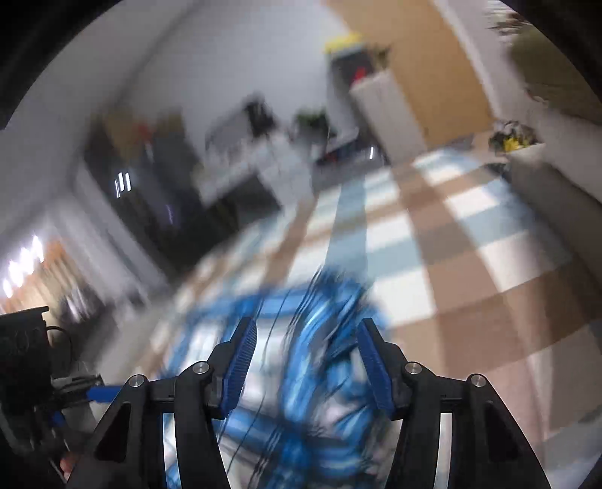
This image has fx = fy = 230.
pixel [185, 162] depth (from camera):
179.8 cm
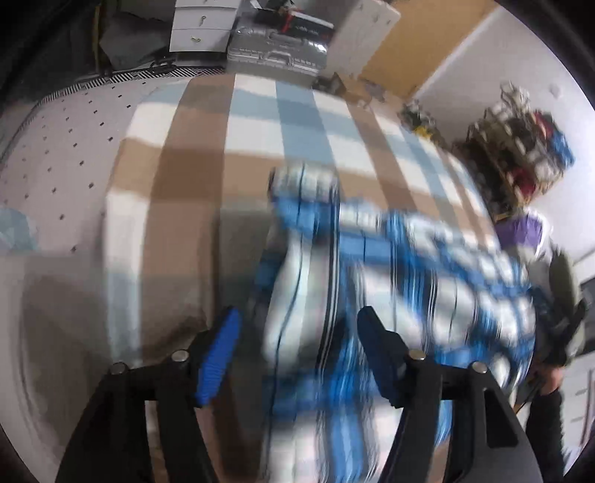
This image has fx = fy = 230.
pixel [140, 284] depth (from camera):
14.1 cm
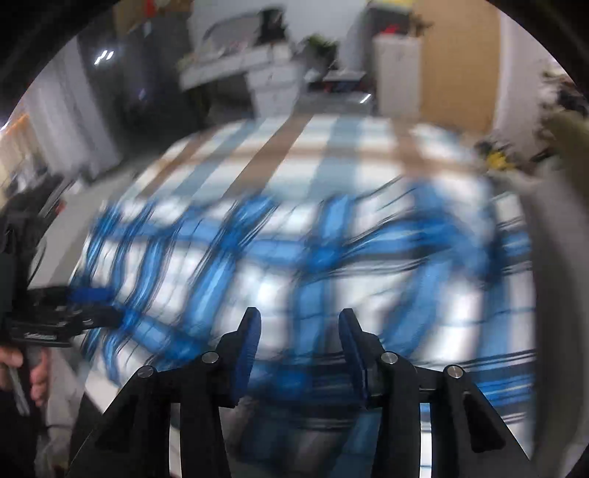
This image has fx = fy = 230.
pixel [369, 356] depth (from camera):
7.7 cm
